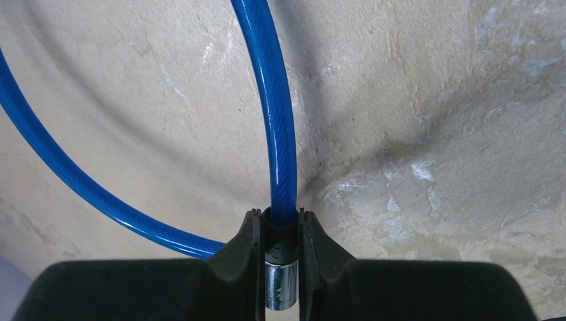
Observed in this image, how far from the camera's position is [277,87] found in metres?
0.109

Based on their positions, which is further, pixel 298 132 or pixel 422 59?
pixel 298 132

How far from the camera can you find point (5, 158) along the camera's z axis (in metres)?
0.303

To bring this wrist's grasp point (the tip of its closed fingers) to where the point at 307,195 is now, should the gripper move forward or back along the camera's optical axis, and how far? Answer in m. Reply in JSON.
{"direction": "forward", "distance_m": 0.023}

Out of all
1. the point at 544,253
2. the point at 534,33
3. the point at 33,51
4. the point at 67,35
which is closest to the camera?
the point at 534,33

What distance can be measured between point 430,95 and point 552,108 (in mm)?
40

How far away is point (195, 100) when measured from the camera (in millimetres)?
162

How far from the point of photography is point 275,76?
0.107 metres

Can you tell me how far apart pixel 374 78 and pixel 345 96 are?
0.014 meters

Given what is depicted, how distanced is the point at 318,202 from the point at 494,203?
8.5 cm

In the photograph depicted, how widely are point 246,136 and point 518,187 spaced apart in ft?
0.426

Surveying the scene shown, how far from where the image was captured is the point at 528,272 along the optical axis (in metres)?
0.141

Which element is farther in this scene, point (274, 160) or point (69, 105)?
point (69, 105)

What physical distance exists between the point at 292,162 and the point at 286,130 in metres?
0.016

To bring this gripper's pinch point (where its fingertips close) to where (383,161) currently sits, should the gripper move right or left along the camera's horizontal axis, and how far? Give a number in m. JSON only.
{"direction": "right", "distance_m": 0.048}

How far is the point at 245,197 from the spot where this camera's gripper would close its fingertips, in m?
0.053

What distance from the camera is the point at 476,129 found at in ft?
0.377

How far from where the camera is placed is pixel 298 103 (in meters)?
0.139

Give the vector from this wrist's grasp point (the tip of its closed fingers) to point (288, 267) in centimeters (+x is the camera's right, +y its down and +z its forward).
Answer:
(0.2, 1.7, 0.1)

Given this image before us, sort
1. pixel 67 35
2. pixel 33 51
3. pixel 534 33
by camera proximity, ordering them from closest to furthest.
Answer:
pixel 534 33, pixel 67 35, pixel 33 51

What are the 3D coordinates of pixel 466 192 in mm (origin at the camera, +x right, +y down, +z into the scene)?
(81, 13, 131)

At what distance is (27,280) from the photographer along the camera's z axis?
589 millimetres

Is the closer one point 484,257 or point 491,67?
point 491,67

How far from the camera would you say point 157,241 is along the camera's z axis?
16.7 cm

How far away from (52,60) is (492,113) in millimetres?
252

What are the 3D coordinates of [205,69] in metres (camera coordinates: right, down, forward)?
(-0.042, -0.048, 0.148)

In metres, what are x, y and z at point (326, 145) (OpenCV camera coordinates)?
(0.019, -0.009, 0.145)
